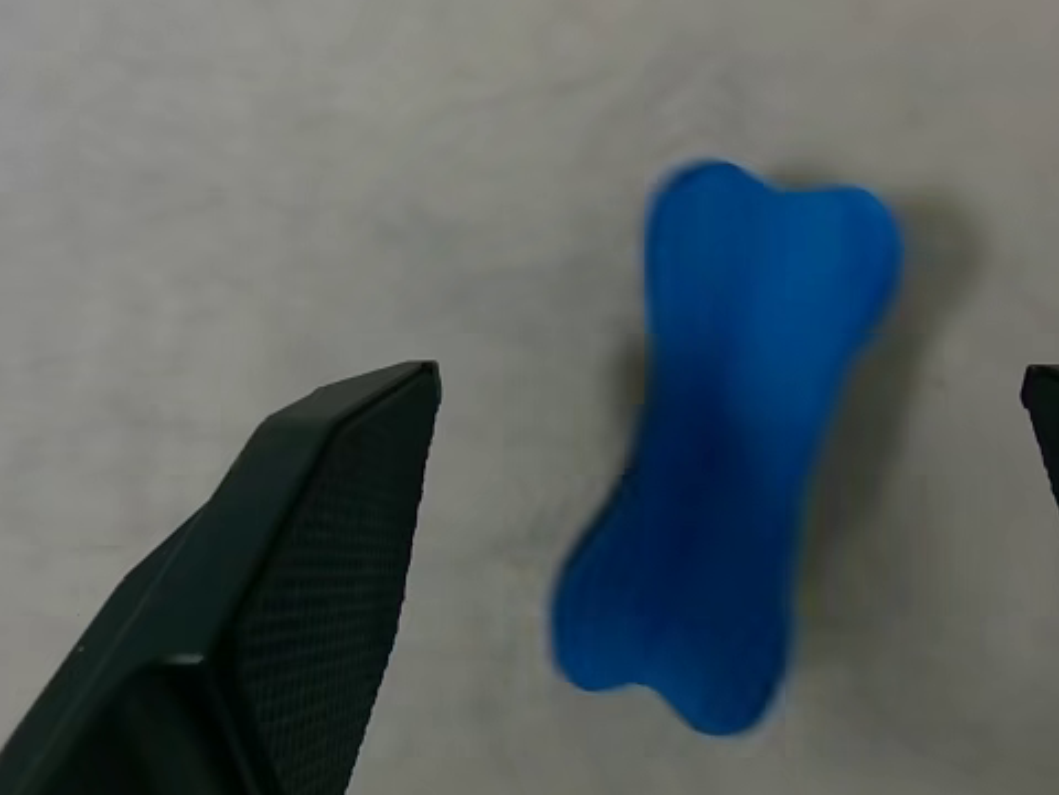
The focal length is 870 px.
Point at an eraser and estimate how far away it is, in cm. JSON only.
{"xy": [731, 440], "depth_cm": 11.0}
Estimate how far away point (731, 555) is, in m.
0.106
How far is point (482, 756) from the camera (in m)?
0.111
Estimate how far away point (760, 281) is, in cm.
11.3
